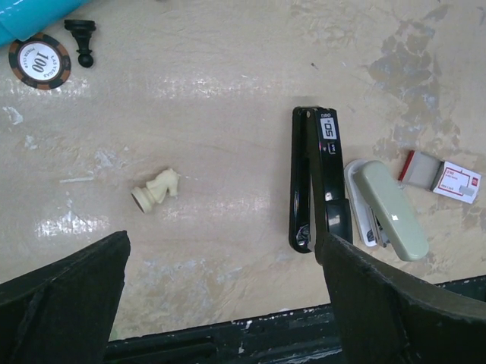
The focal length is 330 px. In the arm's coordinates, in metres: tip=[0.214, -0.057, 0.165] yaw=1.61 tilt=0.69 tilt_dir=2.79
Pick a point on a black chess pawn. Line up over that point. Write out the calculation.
Black chess pawn: at (82, 28)
Where the gripper would land: (179, 177)
Error right in the image ~ -0.069 m
Error up in the image ~ 0.115 m
Image right, in the arm's axes = (cos(yaw), sin(yaw)) = (cos(1.61), sin(1.61)) = (-0.039, 0.999)
Image up, in the arm's axes = (-sin(yaw), cos(yaw)) = (-0.999, -0.039)
Move = error right * image right + error up * image up = -0.069 * (-0.039, 0.999) + 0.115 * (-0.999, -0.039) = (-0.112, -0.073) m
New position = tip + move = (0.214, -0.057) + (-0.112, -0.073) = (0.102, -0.130) m
Length of the move = sqrt((-0.112)**2 + (-0.073)**2) = 0.134 m
Lined up before the move (within 0.02 m)? 0.134 >= 0.02, so no
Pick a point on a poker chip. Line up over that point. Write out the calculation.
Poker chip: at (39, 57)
Where the gripper would land: (179, 177)
Error right in the image ~ -0.100 m
Error up in the image ~ 0.095 m
Image right, in the arm's axes = (cos(yaw), sin(yaw)) = (cos(1.61), sin(1.61)) = (-0.039, 0.999)
Image up, in the arm's axes = (-sin(yaw), cos(yaw)) = (-0.999, -0.039)
Move = error right * image right + error up * image up = -0.100 * (-0.039, 0.999) + 0.095 * (-0.999, -0.039) = (-0.091, -0.104) m
New position = tip + move = (0.214, -0.057) + (-0.091, -0.104) = (0.123, -0.161) m
Length of the move = sqrt((-0.091)**2 + (-0.104)**2) = 0.138 m
Lined up before the move (within 0.02 m)? 0.138 >= 0.02, so no
